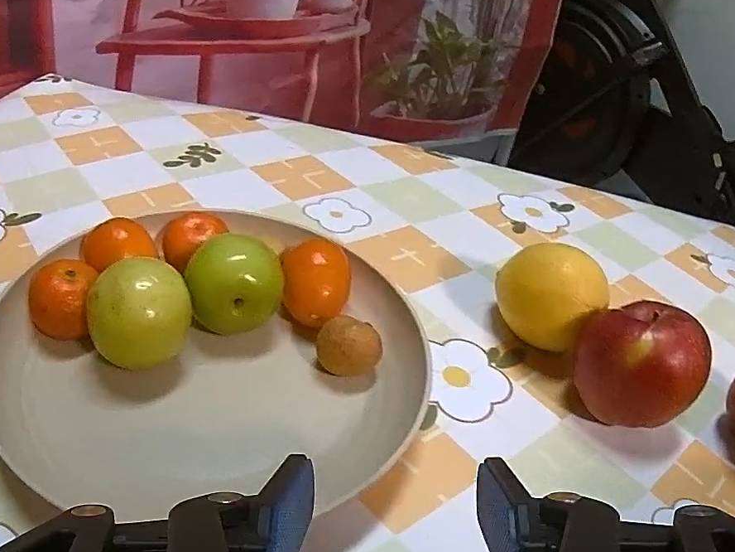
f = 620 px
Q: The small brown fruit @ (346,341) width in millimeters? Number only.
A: 29
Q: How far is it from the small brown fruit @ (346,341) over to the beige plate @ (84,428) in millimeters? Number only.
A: 117
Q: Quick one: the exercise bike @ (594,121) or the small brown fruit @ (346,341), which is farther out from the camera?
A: exercise bike
